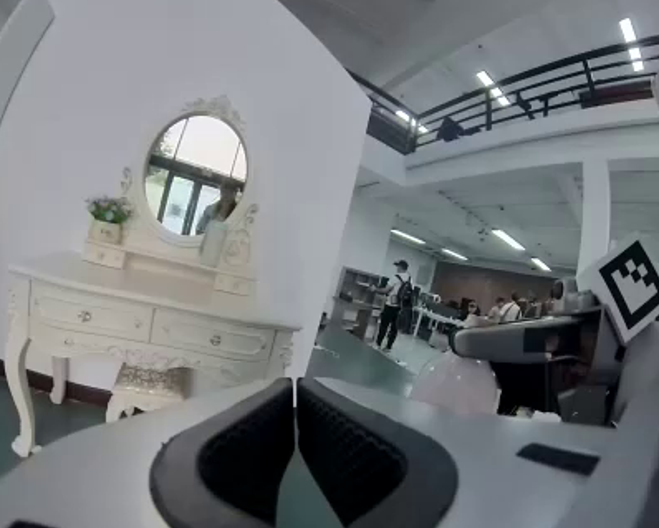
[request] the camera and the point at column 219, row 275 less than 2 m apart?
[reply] Yes
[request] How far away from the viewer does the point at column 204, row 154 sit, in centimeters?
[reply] Somewhere near 97.9 cm.
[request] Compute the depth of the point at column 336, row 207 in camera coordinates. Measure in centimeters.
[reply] 135.9 cm or so.
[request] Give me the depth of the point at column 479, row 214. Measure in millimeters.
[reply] Looks like 4222 mm.
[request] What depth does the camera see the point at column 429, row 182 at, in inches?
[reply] Estimated at 127.9 in.
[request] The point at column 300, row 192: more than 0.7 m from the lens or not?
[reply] Yes
